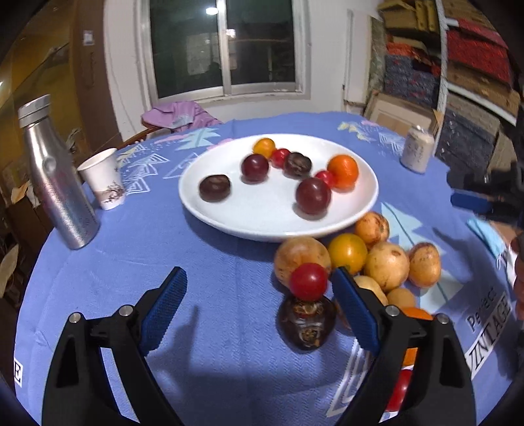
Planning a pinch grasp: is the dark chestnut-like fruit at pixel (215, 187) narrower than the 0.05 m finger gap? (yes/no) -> Yes
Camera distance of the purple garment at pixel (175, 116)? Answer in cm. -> Somewhere near 92.1 cm.
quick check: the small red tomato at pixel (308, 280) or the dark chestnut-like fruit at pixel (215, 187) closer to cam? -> It's the small red tomato.
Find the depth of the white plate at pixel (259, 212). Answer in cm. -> Somewhere near 23.1 cm.
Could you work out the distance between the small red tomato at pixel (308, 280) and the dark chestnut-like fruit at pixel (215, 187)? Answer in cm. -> Looks like 16.1 cm.
